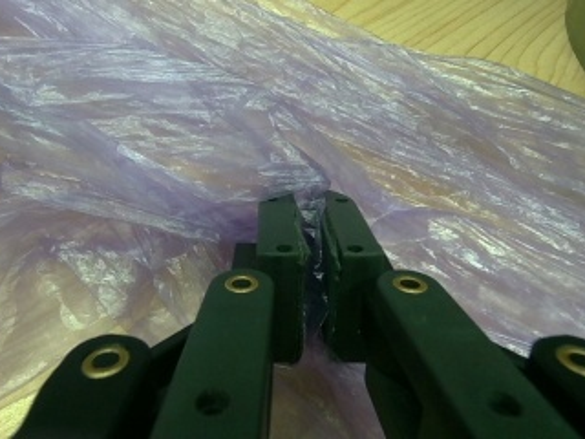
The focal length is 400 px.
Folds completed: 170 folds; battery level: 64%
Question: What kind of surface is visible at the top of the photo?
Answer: A light wood-grain surface

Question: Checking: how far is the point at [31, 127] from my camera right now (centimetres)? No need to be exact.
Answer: 11 centimeters

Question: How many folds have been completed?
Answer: 170 folds

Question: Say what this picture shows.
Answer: A dark gripper is pinching a crumpled, see-through purple plastic sheet or bag.

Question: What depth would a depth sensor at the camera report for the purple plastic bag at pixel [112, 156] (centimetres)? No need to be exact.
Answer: 11 centimeters

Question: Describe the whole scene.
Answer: Thin, wrinkled, translucent purple plastic is spread over a pale wooden surface and fills most of the view. Two dark gripper fingers with brass-coloured rings at their joints reach in from the bottom and hold a fold of it. Part of a dark greenish object shows at the top right corner.

